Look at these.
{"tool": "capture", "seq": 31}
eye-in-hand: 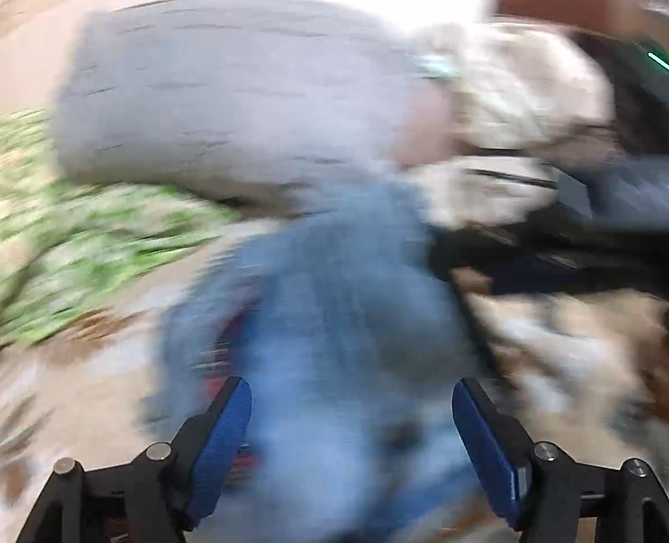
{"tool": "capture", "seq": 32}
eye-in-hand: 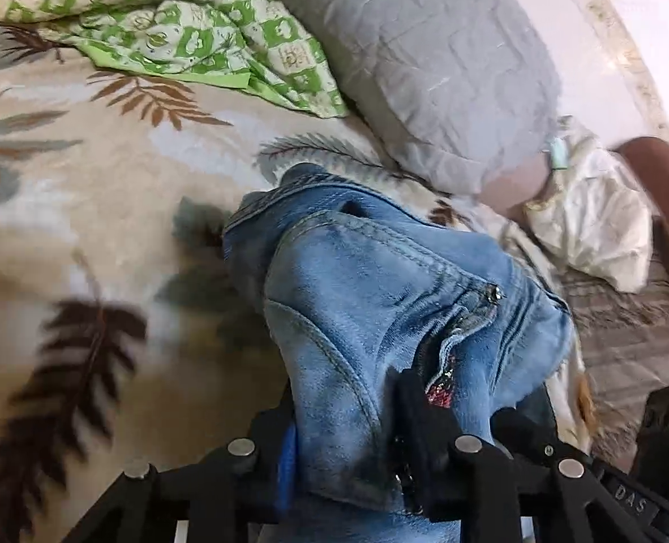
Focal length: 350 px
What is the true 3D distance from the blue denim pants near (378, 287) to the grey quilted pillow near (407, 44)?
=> 35.9 cm
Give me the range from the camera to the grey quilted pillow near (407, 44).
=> 34.4 cm
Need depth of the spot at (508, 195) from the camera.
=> 62.7 cm
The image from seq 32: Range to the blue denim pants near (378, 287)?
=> 12.6 cm
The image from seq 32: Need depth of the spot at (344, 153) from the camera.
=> 39.4 cm
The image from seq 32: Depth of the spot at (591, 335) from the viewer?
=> 56.4 cm
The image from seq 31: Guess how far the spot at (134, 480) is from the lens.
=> 6.0 cm
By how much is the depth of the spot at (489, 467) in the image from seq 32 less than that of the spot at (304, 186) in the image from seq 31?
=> 35.1 cm
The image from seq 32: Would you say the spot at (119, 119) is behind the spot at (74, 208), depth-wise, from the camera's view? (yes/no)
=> yes
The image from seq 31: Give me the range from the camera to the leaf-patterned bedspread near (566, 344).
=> 25.8 cm
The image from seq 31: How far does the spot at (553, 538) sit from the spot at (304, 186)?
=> 41.0 cm
